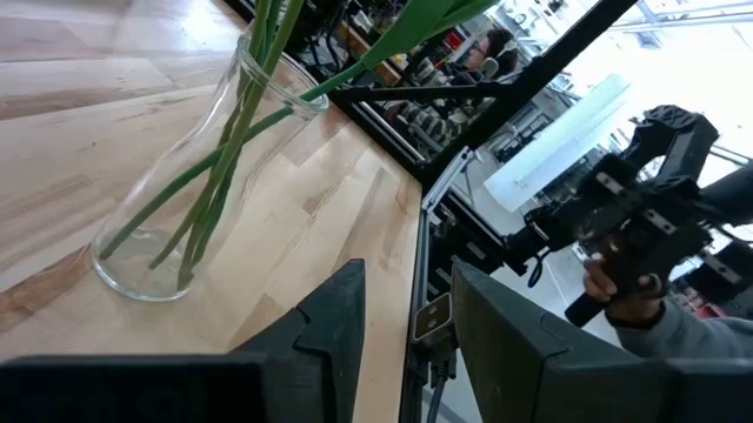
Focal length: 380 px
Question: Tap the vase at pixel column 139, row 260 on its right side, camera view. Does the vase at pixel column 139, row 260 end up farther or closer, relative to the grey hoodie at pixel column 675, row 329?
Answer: farther

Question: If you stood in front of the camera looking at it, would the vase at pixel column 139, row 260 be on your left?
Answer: no

